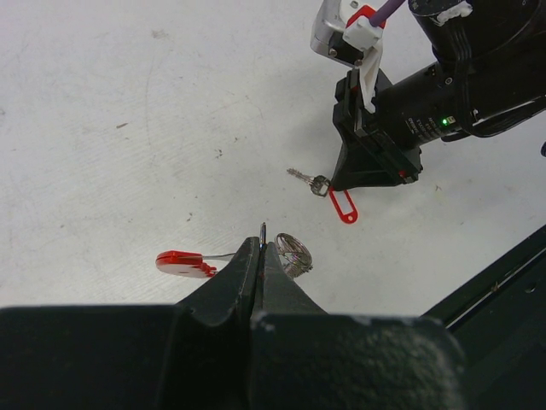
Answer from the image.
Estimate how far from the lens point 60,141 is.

35.8 centimetres

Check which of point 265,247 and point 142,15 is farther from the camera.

point 142,15

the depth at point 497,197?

41.5 centimetres

